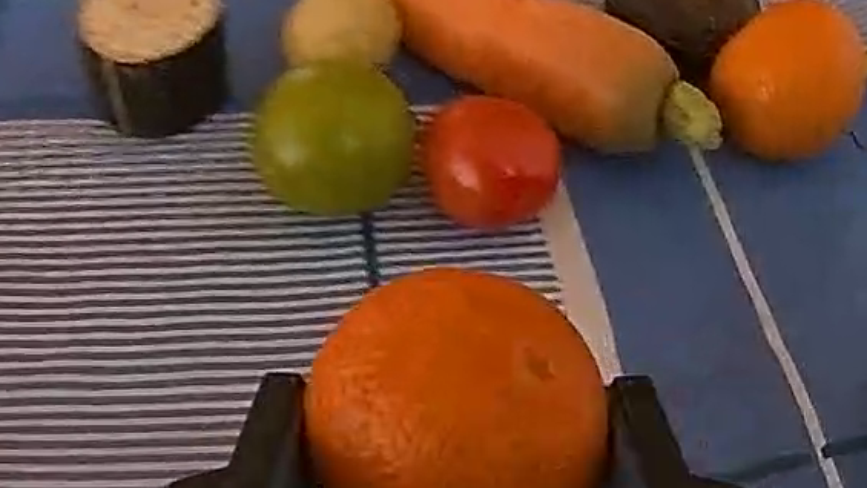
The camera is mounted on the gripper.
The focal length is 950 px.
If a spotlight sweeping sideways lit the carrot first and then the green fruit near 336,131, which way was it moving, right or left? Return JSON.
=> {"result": "left"}
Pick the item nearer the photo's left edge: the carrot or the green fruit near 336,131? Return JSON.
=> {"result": "the green fruit"}
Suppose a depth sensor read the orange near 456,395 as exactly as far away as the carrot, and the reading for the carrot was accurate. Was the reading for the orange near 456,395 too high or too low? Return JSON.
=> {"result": "too high"}
